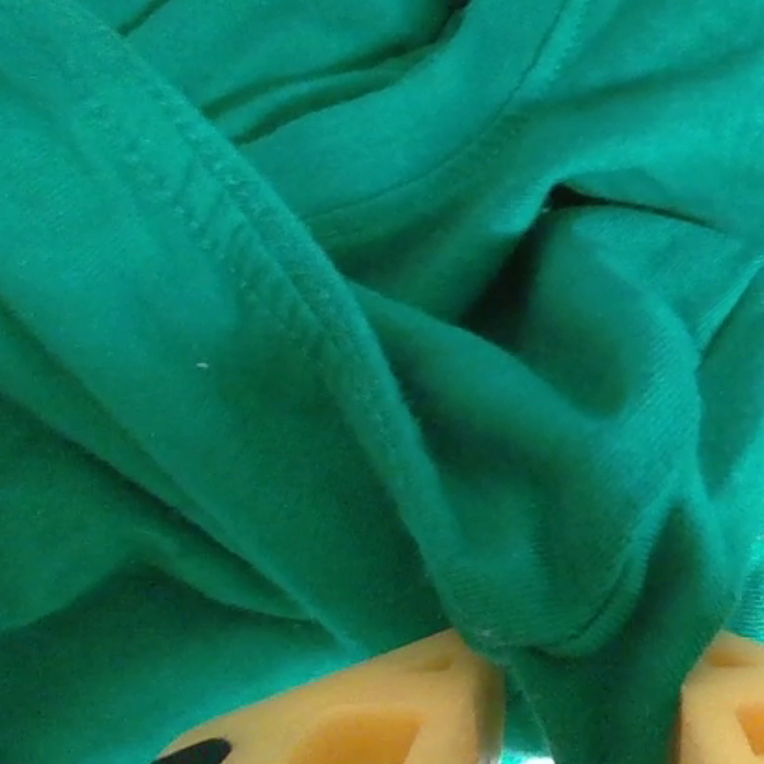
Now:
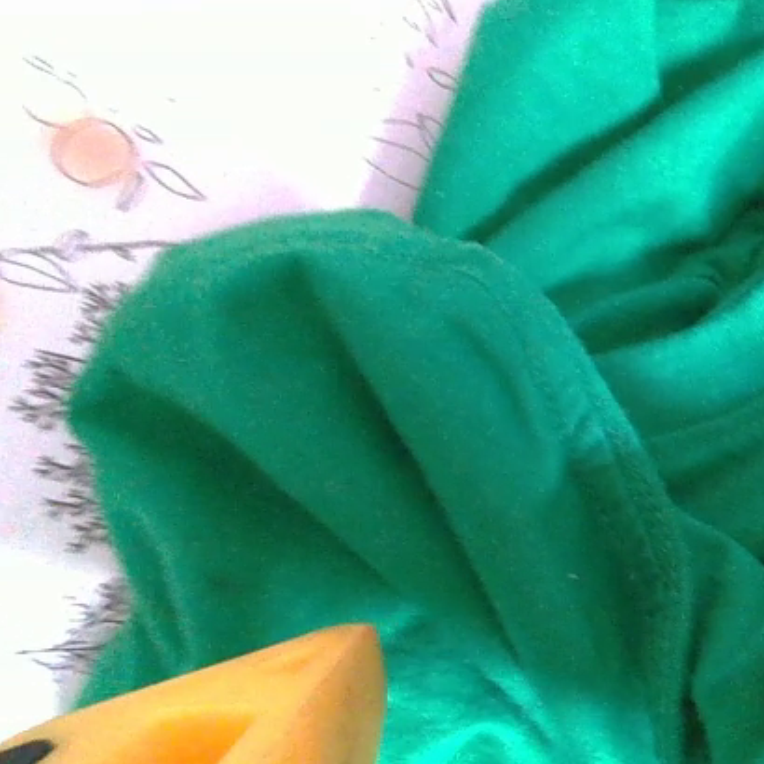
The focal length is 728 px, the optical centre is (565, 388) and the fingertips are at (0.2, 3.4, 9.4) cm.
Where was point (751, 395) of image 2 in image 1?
[443, 157]
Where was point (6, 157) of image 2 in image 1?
out of view
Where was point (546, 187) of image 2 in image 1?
out of view
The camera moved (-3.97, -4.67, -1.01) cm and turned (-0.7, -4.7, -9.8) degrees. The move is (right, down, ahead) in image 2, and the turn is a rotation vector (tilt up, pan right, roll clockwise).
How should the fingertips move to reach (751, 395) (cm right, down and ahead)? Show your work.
In image 1: (443, 157)
Lens distortion: small
Without the rotation = (443, 157) rotated by (0.7, 4.7, 9.8) degrees = (545, 137)
Shift in y = 137 − 395 = -258 px
Pixels from centre = 137 − 388 = -251 px
Depth = (focal length × move down − pixels from centre × move ahead) ÷ shift = (728 × (-4.67) − (-251) × (-1.01)) ÷ (-258) = (-3399.76 − 253.51) ÷ (-258) = -3653.27 ÷ (-258) = 14.2 cm
Right of the camera = (x − centre x) × depth ÷ focal length = (751 − 565) × 14.2 ÷ 728 = 3.6 cm
Down from the camera = (y − centre y) × depth ÷ focal length = (395 − 388) × 14.2 ÷ 728 = 0.1 cm
From the fingertips = (right, down, depth) − fingertips = (3.6, 0.1, 14.2) − (0.2, 3.4, 9.4) = (3.4, -3.3, 4.8) cm
If I closed now, would that point be between the fingertips? no
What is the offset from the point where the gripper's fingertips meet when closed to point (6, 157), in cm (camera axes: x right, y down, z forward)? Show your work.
In image 1: out of view, so can't triangulate
Depth by eye ≈ 12.5 cm
Right of the camera = (x − centre x) × depth ÷ focal length = (6 − 565) × 12.5 ÷ 728 = -9.6 cm
Down from the camera = (y − centre y) × depth ÷ focal length = (157 − 388) × 12.5 ÷ 728 = -4.0 cm
From the fingertips = (right, down, depth) − fingertips = (-9.6, -4.0, 12.5) − (0.2, 3.4, 9.4) = (-9.8, -7.4, 3.1) cm
If I closed now, would that point be between the fingertips? no
